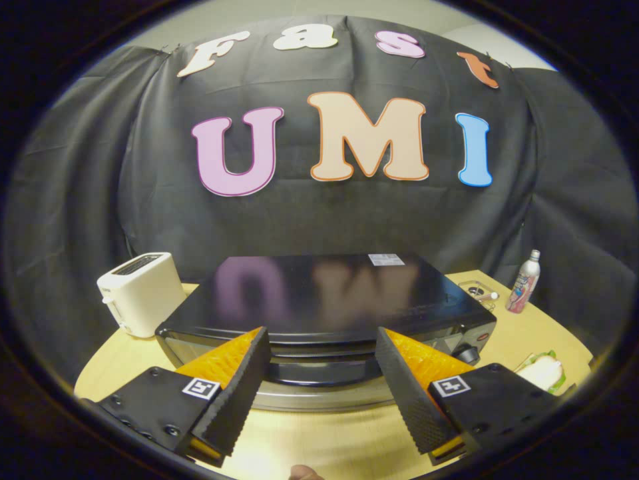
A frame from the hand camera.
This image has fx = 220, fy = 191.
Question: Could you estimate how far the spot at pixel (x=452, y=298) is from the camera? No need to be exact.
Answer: The depth is 20 cm.

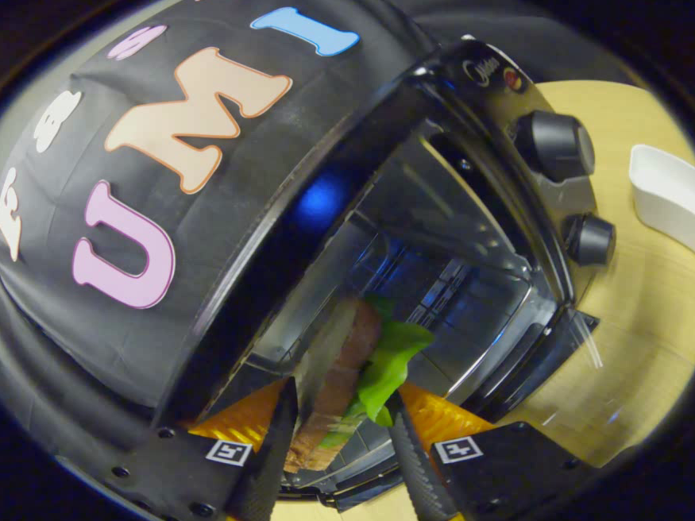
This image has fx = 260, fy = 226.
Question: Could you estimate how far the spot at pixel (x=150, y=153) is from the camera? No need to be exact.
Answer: The depth is 38 cm.

